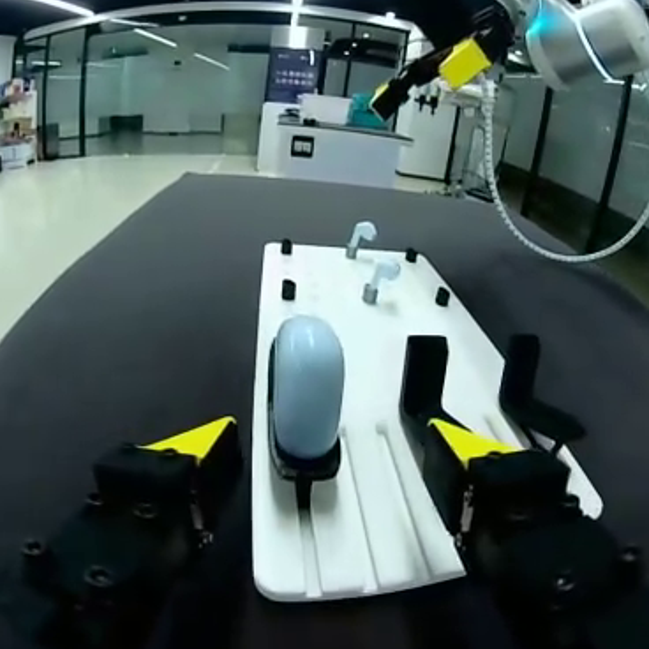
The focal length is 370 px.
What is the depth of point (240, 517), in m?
0.119
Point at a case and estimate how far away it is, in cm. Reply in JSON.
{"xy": [305, 388], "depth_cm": 11.4}
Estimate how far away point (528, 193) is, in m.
3.398
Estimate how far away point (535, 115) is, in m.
3.172
